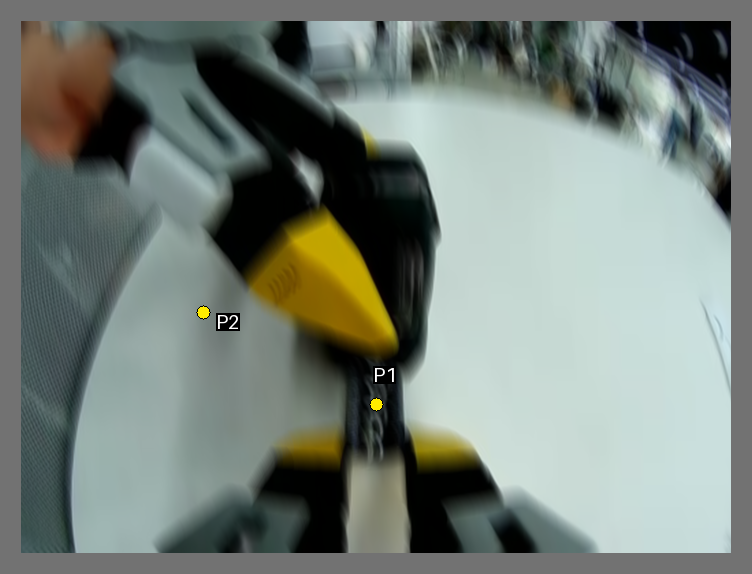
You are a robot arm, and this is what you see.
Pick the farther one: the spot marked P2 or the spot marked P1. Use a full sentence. From the camera's viewpoint, the farther of the spot marked P2 and the spot marked P1 is the spot marked P2.
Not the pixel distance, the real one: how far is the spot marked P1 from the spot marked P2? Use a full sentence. From the spot marked P1 to the spot marked P2 it is 12.7cm.
